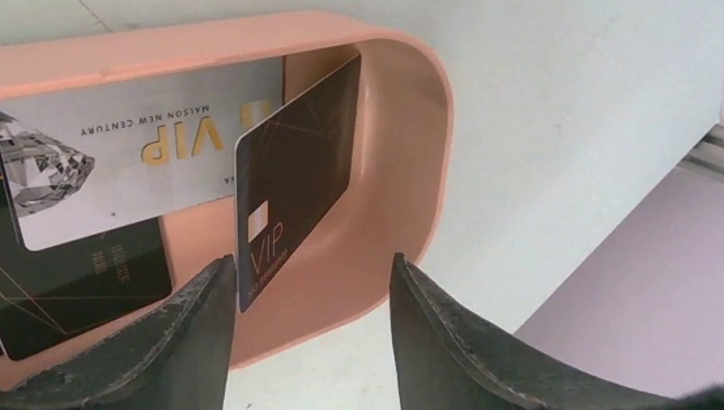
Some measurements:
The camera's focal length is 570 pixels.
Query: How far does the spot at pixel (425,323) lie from the point of view of this shot?
(a) 24 millimeters (b) 39 millimeters (c) 103 millimeters (d) 63 millimeters
Result: c
Query: Is the spot at pixel (102,216) less than 340 millimeters away from where the picture was taken?
(a) Yes (b) No
Result: a
Query: What's the distance from my viewpoint to the spot at pixel (422,176)?
(a) 122 millimeters (b) 335 millimeters (c) 74 millimeters (d) 202 millimeters
Result: d
